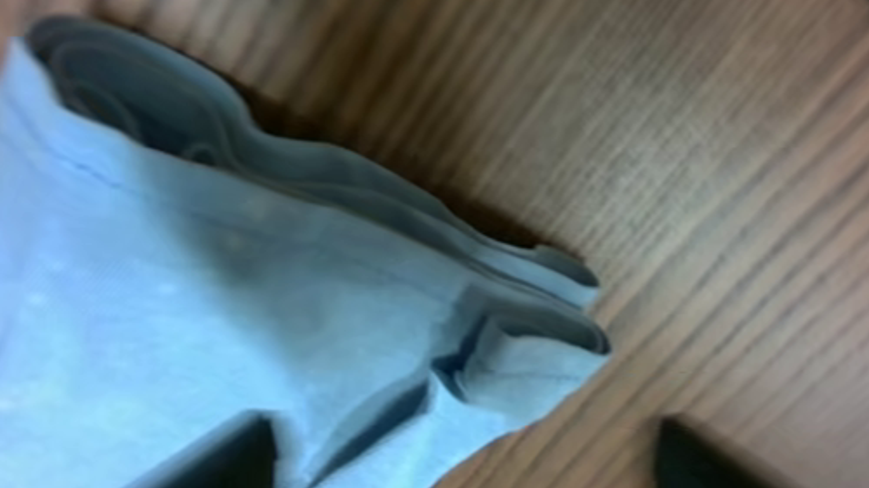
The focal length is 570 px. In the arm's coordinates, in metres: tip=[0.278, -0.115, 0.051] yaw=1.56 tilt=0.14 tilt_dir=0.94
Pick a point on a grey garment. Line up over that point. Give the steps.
Grey garment: at (162, 292)
Going straight down, the gripper lands at: (446, 311)
Error right in the picture ≈ -0.058 m
Error up in the picture ≈ 0.009 m
Picture right, in the arm's axes = (cos(yaw), sin(yaw)) = (cos(1.56), sin(1.56)) = (0.011, 1.000)
Picture up, in the arm's axes = (-sin(yaw), cos(yaw)) = (-1.000, 0.011)
Move = error right × picture right + error up × picture up = -0.058 × (0.011, 1.000) + 0.009 × (-1.000, 0.011) = (-0.010, -0.058) m
New position = tip + move = (0.278, -0.115) + (-0.010, -0.058) = (0.268, -0.173) m
Distance to move = √((-0.010)² + (-0.058)²) = 0.059 m
Lined up before moving (within 0.02 m)? 0.059 ≥ 0.02, so no
